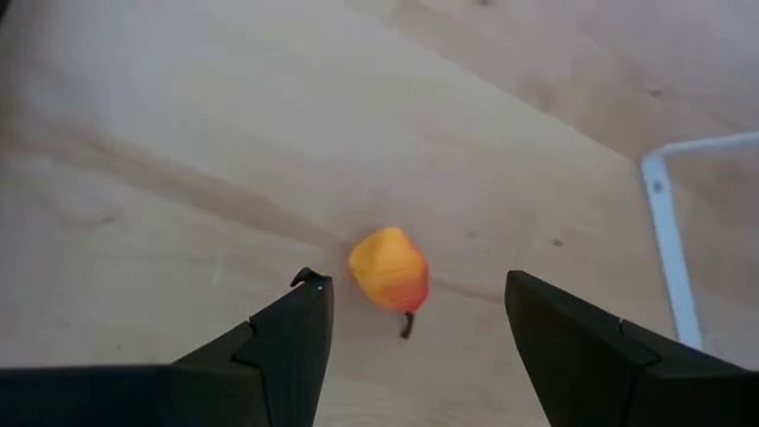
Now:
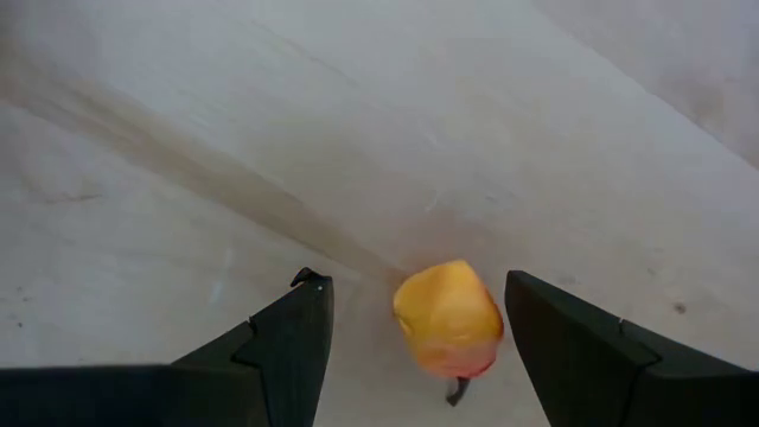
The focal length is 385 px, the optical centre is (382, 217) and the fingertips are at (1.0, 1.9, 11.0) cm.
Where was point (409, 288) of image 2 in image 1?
[359, 252]
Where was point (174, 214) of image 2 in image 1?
[177, 224]
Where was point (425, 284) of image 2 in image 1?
[370, 247]
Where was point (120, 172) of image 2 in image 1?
[131, 198]
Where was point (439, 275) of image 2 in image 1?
[379, 239]
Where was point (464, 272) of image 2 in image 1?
[397, 235]
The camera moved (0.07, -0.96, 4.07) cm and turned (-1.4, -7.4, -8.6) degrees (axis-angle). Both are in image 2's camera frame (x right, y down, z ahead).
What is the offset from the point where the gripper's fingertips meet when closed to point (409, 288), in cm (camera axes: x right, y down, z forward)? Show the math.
Match in image 1: (359, 252)
Lens distortion: small
Without the rotation = (359, 252) rotated by (1.4, 7.4, 8.6) degrees = (404, 242)
Disparity in y = 242 − 288 = -46 px
Pixels from centre = 242 − 217 = 25 px
Depth = (focal length × move down − pixels from centre × move ahead) / disparity = (385 × (-0.96) − 25 × 4.07) / (-46) = (-369.6 − 101.75) / (-46) = -471.35 / (-46) = 10.2 cm
Right of the camera = (x − centre x) × depth / focal length = (409 − 382) × 10.2 / 385 = 0.7 cm
Down from the camera = (y − centre y) × depth / focal length = (288 − 217) × 10.2 / 385 = 1.9 cm
Offset = (right, down, depth) − fingertips = (0.7, 1.9, 10.2) − (1.0, 1.9, 11.0) = (-0.3, 0.0, -0.8) cm
Between the fingers? yes
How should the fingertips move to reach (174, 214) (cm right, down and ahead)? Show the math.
Match in image 1: (177, 224)
Lens distortion: small
Without the rotation = (177, 224) rotated by (1.4, 7.4, 8.6) degrees = (239, 189)
Disparity in x = 239 − 174 = 65 px
Pixels from centre = 239 − 382 = -143 px
Depth = (focal length × move right − pixels from centre × move ahead) / disparity = (385 × 0.07 − (-143) × 4.07) / 65 = (26.95 − (-582.01)) / 65 = 608.96 / 65 = 9.4 cm
Right of the camera = (x − centre x) × depth / focal length = (174 − 382) × 9.4 / 385 = -5.1 cm
Down from the camera = (y − centre y) × depth / focal length = (214 − 217) × 9.4 / 385 = -0.1 cm
Offset = (right, down, depth) − fingertips = (-5.1, -0.1, 9.4) − (1.0, 1.9, 11.0) = (-6.1, -2.0, -1.6) cm
Between the fingers? no
